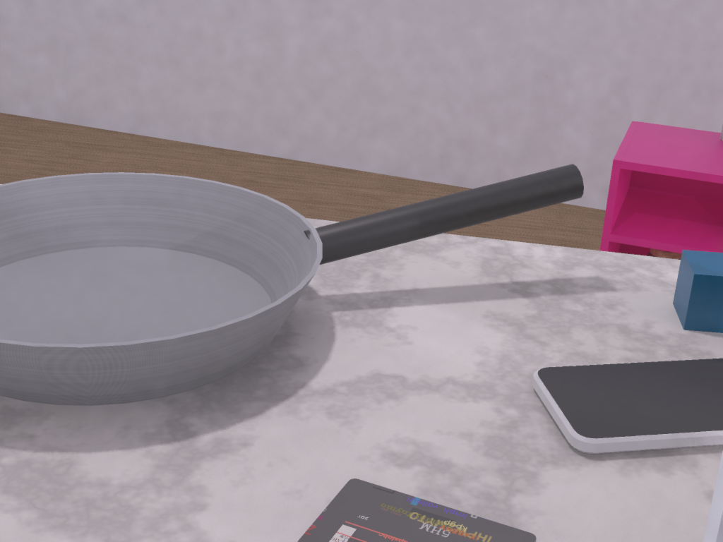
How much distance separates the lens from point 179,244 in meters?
0.699

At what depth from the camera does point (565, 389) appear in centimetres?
54.9

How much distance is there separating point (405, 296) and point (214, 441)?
7.54 inches

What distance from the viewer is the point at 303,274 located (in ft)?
1.982

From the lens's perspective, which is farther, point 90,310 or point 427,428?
point 90,310

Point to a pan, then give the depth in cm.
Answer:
(182, 274), 66.6 cm

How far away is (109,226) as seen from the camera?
70.1 centimetres

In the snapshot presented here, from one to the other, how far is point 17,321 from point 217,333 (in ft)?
0.477

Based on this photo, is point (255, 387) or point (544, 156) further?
point (544, 156)

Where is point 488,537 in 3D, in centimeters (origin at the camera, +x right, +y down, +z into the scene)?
(5.3, 11.0, 45.1)

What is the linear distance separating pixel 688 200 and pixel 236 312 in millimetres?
1586

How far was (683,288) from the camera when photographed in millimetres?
647

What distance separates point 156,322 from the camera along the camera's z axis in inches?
23.89

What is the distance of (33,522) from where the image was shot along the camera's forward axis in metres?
0.447

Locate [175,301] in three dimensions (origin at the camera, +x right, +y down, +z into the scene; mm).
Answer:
(-108, 18, 631)

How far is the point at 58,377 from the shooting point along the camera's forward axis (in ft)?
1.676

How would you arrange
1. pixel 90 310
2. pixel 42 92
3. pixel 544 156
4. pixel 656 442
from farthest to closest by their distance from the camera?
pixel 42 92 > pixel 544 156 > pixel 90 310 > pixel 656 442

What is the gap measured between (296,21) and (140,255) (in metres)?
3.072
